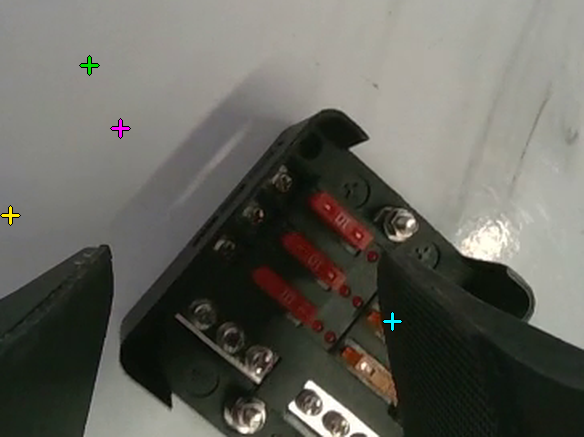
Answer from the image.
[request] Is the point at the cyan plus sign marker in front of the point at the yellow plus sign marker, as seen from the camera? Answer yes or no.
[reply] yes
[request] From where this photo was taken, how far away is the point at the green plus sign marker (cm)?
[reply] 18cm
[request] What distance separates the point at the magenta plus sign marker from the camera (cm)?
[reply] 18cm
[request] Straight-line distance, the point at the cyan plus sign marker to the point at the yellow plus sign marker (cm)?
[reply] 11cm
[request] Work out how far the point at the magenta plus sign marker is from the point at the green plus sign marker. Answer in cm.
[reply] 2cm
